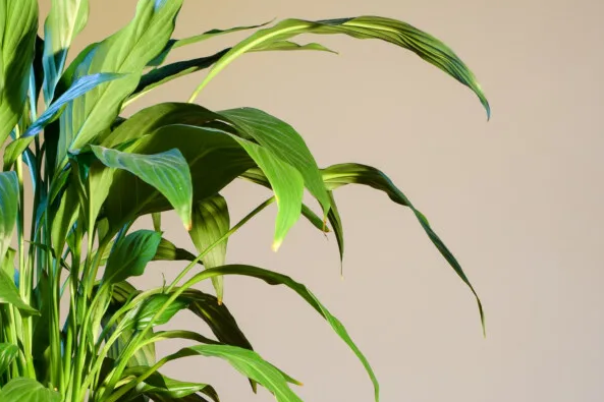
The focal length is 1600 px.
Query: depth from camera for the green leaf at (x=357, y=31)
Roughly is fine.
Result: 1099 millimetres
